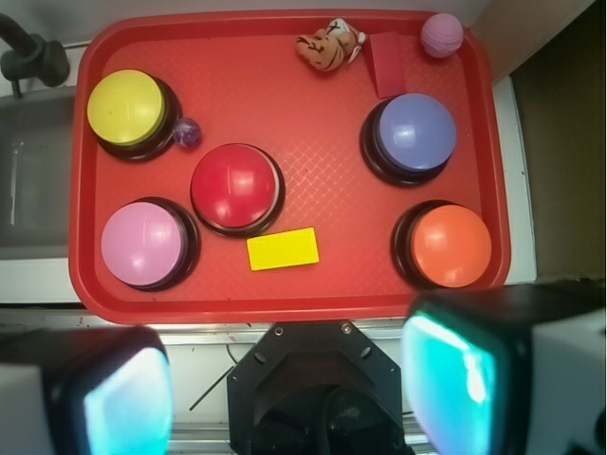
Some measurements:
* **3D distance between the ball located at (x=186, y=131) and the surface at (x=151, y=54):** 4.3 inches
* **the ball located at (x=186, y=131) z-depth:** 10.9 inches
* **the surface at (x=163, y=203) to the surface at (x=601, y=154) dist:** 14.5 inches
* **sensor-to-surface at (x=321, y=30) distance:** 11.3 inches
* **the surface at (x=163, y=203) depth:** 10.9 inches
